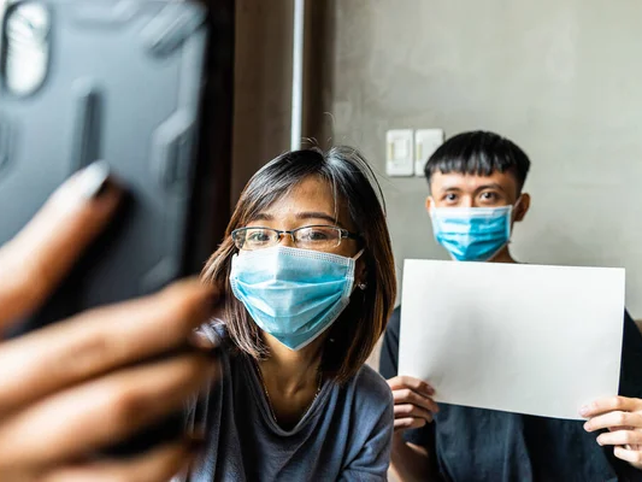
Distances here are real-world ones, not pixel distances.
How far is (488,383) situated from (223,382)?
0.46 metres

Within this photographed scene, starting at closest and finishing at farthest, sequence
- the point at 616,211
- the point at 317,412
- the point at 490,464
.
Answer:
the point at 317,412 → the point at 490,464 → the point at 616,211

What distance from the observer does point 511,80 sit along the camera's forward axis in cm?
130

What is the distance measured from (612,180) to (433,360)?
0.71 metres

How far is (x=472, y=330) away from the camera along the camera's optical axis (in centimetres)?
88

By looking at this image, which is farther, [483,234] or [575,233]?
[575,233]

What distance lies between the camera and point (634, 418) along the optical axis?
0.80 m

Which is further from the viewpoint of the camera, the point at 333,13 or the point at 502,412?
the point at 333,13

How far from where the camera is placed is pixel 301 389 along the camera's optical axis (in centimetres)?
77

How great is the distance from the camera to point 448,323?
893 mm

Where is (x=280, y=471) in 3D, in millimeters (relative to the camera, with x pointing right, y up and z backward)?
(-53, -300, -684)

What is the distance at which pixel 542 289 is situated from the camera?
2.82ft

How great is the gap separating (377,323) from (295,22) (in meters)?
0.84

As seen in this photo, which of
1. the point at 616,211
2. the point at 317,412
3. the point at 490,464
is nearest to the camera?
the point at 317,412

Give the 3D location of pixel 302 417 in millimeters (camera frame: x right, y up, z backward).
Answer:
(-25, -244, -728)

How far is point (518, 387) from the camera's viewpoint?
2.81ft

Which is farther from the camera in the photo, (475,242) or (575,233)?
(575,233)

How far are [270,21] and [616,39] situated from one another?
822 mm

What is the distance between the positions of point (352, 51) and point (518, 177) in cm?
59

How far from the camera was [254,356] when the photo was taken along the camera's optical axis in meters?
0.73

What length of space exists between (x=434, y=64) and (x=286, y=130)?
0.42 metres

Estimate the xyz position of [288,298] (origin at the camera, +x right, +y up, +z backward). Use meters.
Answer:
(-0.04, -0.07, -0.69)

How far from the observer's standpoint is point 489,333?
2.88 ft
